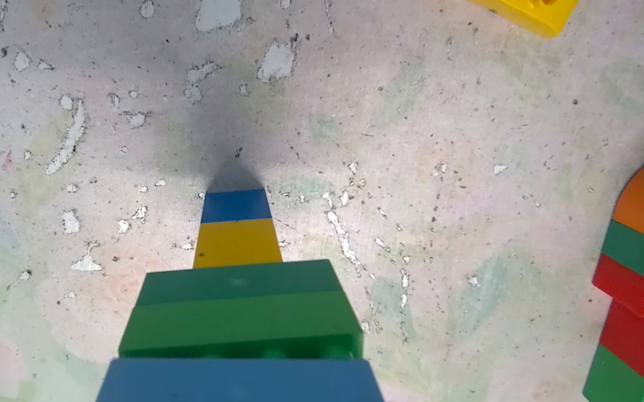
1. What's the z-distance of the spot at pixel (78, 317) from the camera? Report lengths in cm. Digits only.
21.0
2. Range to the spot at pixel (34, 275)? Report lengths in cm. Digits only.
19.6
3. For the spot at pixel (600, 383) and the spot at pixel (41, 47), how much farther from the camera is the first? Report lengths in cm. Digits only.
12.7
